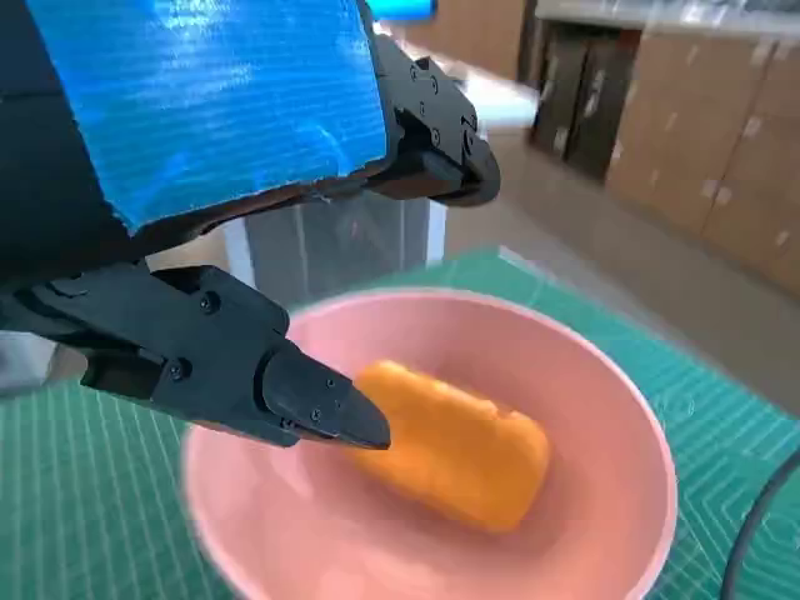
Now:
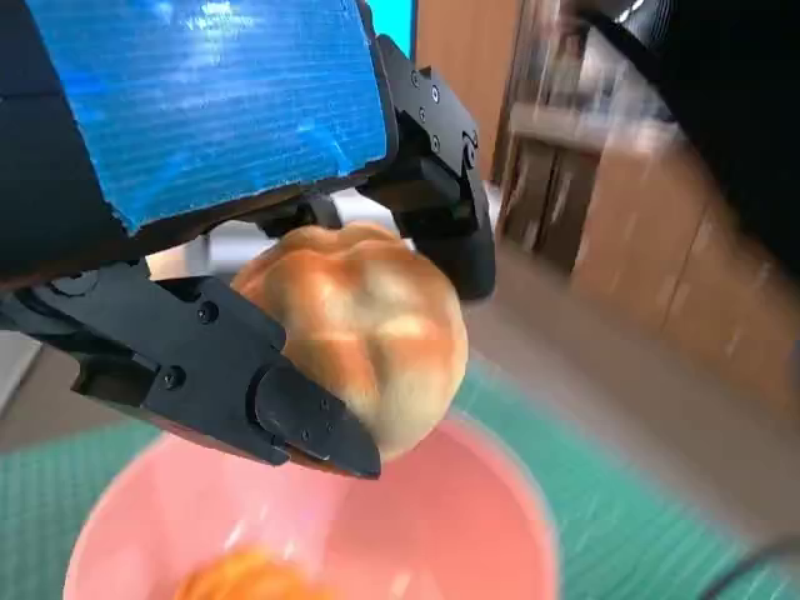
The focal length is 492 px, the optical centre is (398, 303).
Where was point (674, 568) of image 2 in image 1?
[759, 448]
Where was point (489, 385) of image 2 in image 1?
[548, 284]
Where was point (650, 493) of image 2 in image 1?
[727, 379]
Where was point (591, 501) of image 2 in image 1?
[667, 390]
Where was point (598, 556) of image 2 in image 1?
[680, 440]
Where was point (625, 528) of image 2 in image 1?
[705, 413]
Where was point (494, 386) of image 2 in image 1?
[553, 285]
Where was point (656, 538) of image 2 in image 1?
[738, 421]
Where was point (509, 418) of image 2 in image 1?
[573, 314]
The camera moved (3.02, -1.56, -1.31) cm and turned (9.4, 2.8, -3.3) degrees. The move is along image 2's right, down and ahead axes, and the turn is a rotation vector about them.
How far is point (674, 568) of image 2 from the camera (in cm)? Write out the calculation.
Match in image 1: (759, 448)
Lens distortion: small
Without the rotation = (759, 448) rotated by (-9.4, -2.8, 3.3) degrees = (734, 555)
Disparity in x = 734 - 674 = 60 px
Pixels from centre = 734 - 398 = 336 px
Depth = (focal length * move right - pixels from centre * move ahead) / disparity = (492 * 3.02 - 336 * (-1.31)) / 60 = (1485.84 - (-440.16)) / 60 = 1926 / 60 = 32.1 cm
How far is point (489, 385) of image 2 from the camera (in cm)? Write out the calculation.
Match in image 1: (548, 284)
Lens distortion: small
Without the rotation = (548, 284) rotated by (-9.4, -2.8, 3.3) degrees = (522, 373)
Disparity in x = 522 - 489 = 33 px
Pixels from centre = 522 - 398 = 124 px
Depth = (focal length * move right - pixels from centre * move ahead) / disparity = (492 * 3.02 - 124 * (-1.31)) / 33 = (1485.84 - (-162.44)) / 33 = 1648.28 / 33 = 49.9 cm
